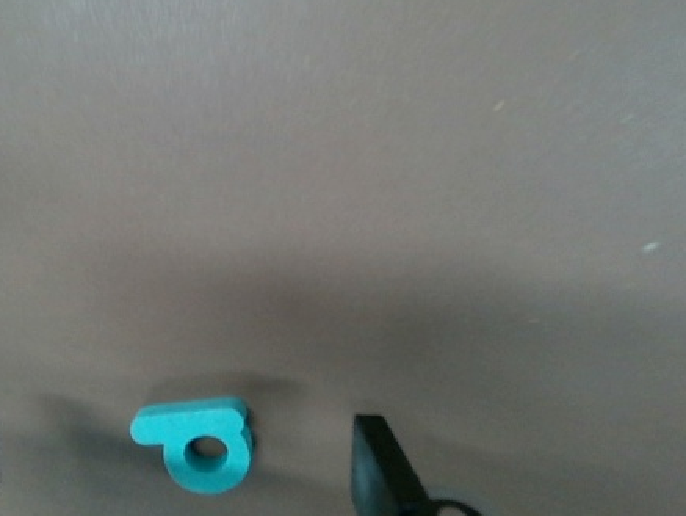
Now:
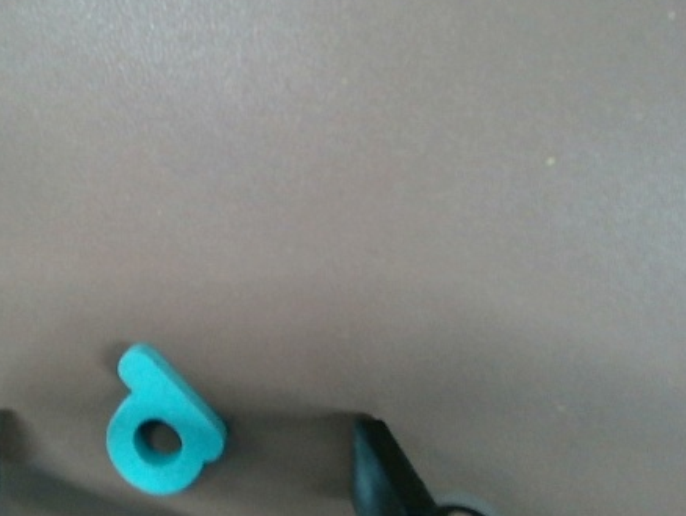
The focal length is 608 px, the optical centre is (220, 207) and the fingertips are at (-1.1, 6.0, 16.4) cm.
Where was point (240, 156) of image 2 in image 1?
[225, 137]
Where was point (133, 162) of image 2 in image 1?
[134, 159]
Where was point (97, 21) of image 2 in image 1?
[83, 38]
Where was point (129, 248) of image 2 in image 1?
[141, 233]
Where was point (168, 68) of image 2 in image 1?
[151, 70]
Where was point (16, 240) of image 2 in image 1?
[44, 240]
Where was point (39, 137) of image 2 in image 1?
[49, 148]
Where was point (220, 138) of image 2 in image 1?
[206, 126]
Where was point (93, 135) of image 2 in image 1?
[95, 140]
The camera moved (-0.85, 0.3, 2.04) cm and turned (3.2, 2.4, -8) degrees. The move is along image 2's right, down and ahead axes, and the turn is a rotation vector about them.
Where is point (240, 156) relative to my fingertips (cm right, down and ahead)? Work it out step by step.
In image 1: (225, 137)
Lens distortion: small
With the camera's turn undone = (225, 137) rotated by (-3.2, -2.4, 8) degrees = (207, 171)
Parallax in x = 207 - 240 = -33 px
Pixels from centre = 207 - 220 = -13 px
Depth = (focal length * move right - pixels from centre * move ahead) / parallax = (608 * (-0.85) - (-13) * 2.04) / (-33) = (-516.8 - (-26.52)) / (-33) = -490.28 / (-33) = 14.9 cm
Right of the camera = (x - centre x) * depth / focal length = (240 - 220) * 14.9 / 608 = 0.5 cm
Down from the camera = (y - centre y) * depth / focal length = (156 - 207) * 14.9 / 608 = -1.2 cm
Offset = (right, down, depth) - fingertips = (0.5, -1.2, 14.9) - (-1.1, 6.0, 16.4) = (1.6, -7.2, -1.5) cm
Would closing now pinch that exact spot? no
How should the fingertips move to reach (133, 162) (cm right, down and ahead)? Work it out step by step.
In image 1: (134, 159)
Lens distortion: small
With the camera's turn undone = (134, 159) rotated by (-3.2, -2.4, 8) degrees = (113, 179)
Parallax in x = 113 - 133 = -20 px
Pixels from centre = 113 - 220 = -107 px
Depth = (focal length * move right - pixels from centre * move ahead) / parallax = (608 * (-0.85) - (-107) * 2.04) / (-20) = (-516.8 - (-218.28)) / (-20) = -298.52 / (-20) = 14.9 cm
Right of the camera = (x - centre x) * depth / focal length = (133 - 220) * 14.9 / 608 = -2.1 cm
Down from the camera = (y - centre y) * depth / focal length = (162 - 207) * 14.9 / 608 = -1.1 cm
Offset = (right, down, depth) - fingertips = (-2.1, -1.1, 14.9) - (-1.1, 6.0, 16.4) = (-1.0, -7.1, -1.5) cm
Would closing now pinch that exact spot? no
